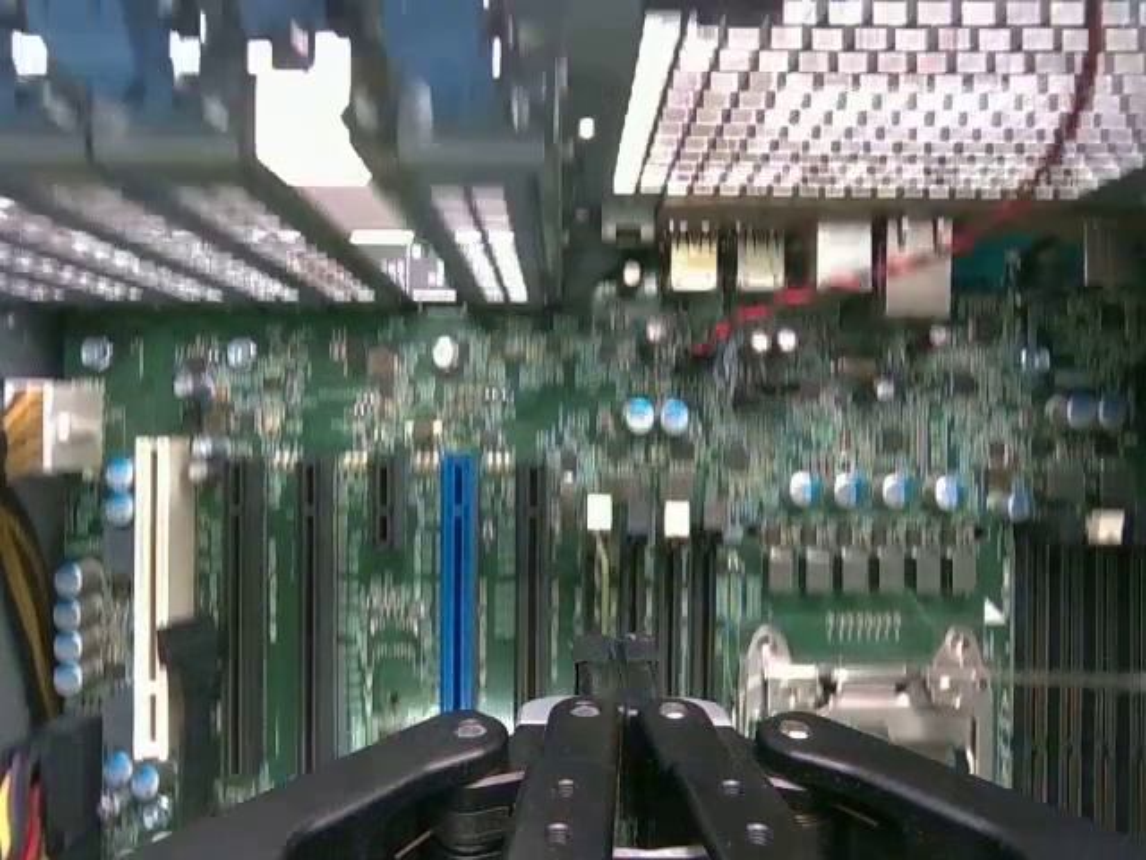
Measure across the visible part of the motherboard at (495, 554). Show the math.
Real size ~ 30.0 cm
Opposite edges: (63, 585), (1133, 509)
Apparent size = sqrt((1133 - 63)**2 + (585 - 509)**2) = 1073 px
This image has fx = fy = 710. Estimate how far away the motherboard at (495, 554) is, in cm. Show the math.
Depth = focal length * real size / apparent size = 710 * 30.0 / 1073 = 19.9 cm
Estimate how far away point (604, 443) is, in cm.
20.3
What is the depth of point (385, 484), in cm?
19.8
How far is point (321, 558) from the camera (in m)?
0.201
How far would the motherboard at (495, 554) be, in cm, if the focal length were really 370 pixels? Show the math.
Depth = focal length * real size / apparent size = 370 * 30.0 / 1073 = 10.3 cm
